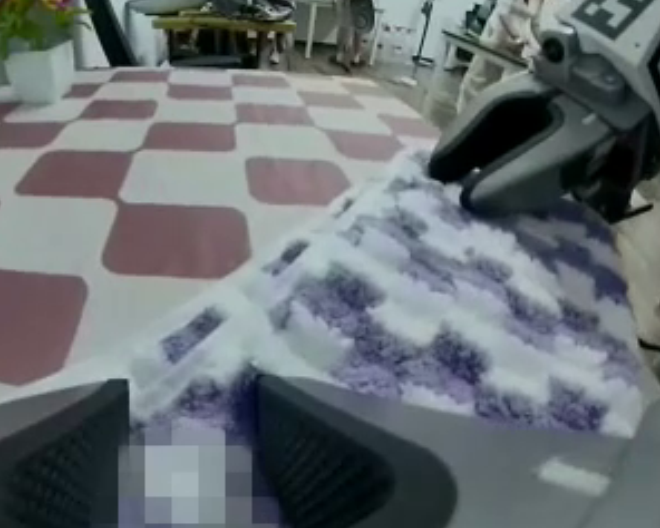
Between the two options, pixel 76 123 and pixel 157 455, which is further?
pixel 76 123

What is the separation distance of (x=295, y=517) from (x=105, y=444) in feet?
0.22

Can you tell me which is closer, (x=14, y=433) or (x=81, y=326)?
(x=14, y=433)

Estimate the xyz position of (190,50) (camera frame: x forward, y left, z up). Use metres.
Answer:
(1.579, 0.718, 1.244)

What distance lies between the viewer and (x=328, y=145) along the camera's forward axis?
321mm

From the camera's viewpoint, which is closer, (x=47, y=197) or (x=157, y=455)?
(x=157, y=455)

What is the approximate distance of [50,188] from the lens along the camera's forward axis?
0.17 meters

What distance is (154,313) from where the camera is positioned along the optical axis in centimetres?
14.2

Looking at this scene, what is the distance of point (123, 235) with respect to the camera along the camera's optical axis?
6.61 inches

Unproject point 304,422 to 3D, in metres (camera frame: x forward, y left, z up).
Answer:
(0.097, 0.005, -0.046)

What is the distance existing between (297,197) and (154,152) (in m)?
0.13

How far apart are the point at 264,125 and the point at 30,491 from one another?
13.29 inches

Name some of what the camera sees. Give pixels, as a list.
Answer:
- towel (458, 304)

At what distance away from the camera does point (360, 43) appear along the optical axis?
11.958ft

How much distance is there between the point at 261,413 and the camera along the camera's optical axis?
0.374 feet

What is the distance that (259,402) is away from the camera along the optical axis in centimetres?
11.5

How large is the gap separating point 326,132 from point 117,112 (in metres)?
0.23

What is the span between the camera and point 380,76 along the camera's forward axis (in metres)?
3.77
